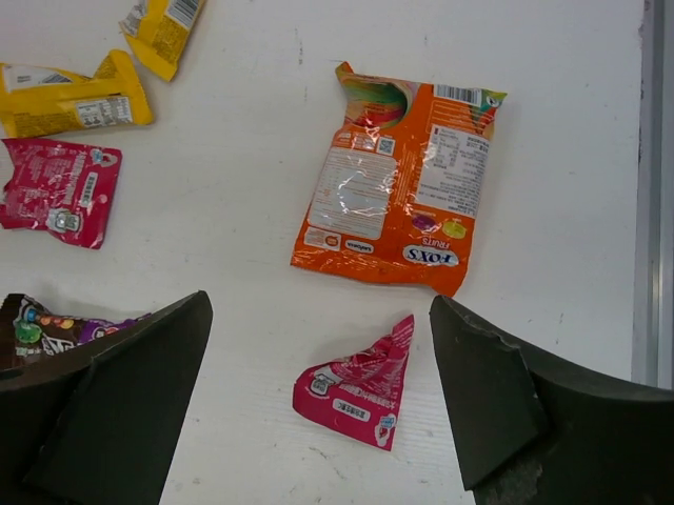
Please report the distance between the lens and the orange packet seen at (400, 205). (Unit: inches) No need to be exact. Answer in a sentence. The camera sees the orange packet seen at (400, 205) at a depth of 12 in.
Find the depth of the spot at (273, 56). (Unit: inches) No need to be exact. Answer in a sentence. The camera sees the spot at (273, 56) at a depth of 14 in.
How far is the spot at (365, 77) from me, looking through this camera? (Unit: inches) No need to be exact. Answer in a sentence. From where the picture was taken, the spot at (365, 77) is about 12 in away.
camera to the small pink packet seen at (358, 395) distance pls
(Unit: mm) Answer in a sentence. Looking through the camera, the small pink packet seen at (358, 395) is about 307 mm away.
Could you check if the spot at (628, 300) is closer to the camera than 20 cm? no
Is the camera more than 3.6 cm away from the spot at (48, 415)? yes
